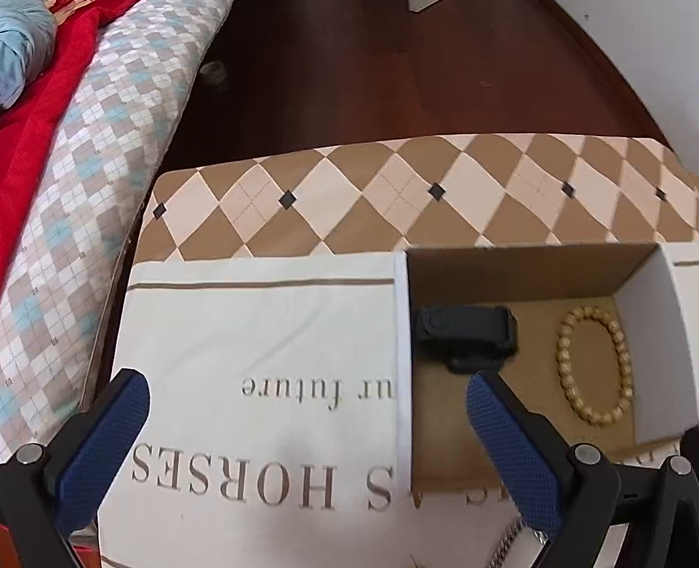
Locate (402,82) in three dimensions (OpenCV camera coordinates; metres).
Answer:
(0.172, -0.594, 1.037)

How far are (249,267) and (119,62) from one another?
0.428 metres

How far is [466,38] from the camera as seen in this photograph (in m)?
1.138

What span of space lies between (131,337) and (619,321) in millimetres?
374

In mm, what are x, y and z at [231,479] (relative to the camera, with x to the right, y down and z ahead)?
(-72, 128, 219)

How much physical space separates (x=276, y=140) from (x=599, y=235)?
0.876 metres

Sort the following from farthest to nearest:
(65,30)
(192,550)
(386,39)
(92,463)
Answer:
(386,39) → (65,30) → (192,550) → (92,463)

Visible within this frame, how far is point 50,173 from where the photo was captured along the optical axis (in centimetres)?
32.9

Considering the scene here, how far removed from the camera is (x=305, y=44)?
1.183m

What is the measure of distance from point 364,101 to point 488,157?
807 mm

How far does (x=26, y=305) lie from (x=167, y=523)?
23.4cm

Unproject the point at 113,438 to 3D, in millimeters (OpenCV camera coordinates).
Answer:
(-57, 40, 77)

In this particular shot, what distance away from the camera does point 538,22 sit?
1200mm

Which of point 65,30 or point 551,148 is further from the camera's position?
point 65,30

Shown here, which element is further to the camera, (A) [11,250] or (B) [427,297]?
(A) [11,250]

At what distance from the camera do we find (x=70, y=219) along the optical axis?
1.037 ft

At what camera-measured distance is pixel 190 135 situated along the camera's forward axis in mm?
1017

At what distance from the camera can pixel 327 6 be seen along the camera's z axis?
131.9 centimetres

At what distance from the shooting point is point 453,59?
3.548 feet

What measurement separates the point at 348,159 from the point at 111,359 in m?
0.311

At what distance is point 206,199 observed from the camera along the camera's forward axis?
317 millimetres

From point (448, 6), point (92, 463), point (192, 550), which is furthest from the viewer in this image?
point (448, 6)

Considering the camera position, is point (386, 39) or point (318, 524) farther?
point (386, 39)
